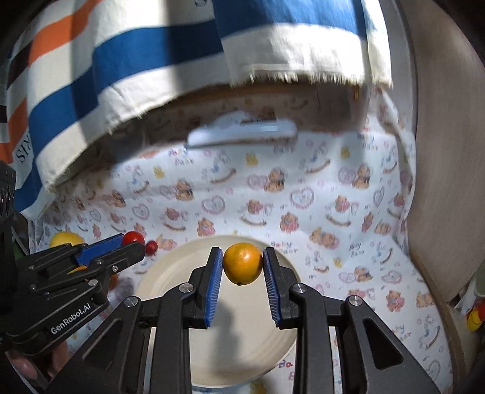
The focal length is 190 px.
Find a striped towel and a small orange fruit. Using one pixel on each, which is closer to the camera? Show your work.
Striped towel: at (145, 59), depth: about 14.0 cm
Small orange fruit: at (243, 259), depth: about 11.5 cm
Depths: 11.5 < 14.0
Closer to the camera: small orange fruit
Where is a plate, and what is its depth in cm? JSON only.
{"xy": [243, 345], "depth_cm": 14.5}
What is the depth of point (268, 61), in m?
0.125
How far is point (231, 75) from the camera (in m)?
0.155
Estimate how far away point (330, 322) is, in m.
0.061
